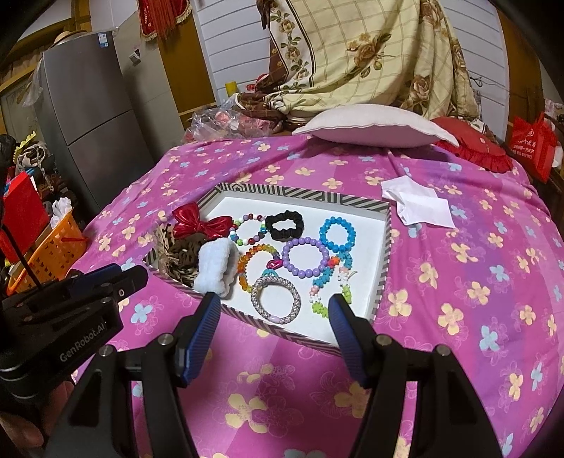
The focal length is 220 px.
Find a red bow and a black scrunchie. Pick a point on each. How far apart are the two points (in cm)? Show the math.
Red bow: at (187, 215), depth ≈ 35.3 cm
Black scrunchie: at (282, 234), depth ≈ 31.5 cm
Gap in the image plane ≈ 16.7 cm
Depth gap = 35.3 - 31.5 = 3.8 cm
Total distance = √(gap in the image plane² + depth gap²) = √(16.7² + 3.8²) = 17.1 cm
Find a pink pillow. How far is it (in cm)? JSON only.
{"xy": [369, 124], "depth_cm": 41.0}
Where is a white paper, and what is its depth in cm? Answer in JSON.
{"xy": [420, 204], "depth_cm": 29.7}
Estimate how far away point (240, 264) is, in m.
0.297
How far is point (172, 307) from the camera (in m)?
0.272
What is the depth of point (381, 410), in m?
0.041
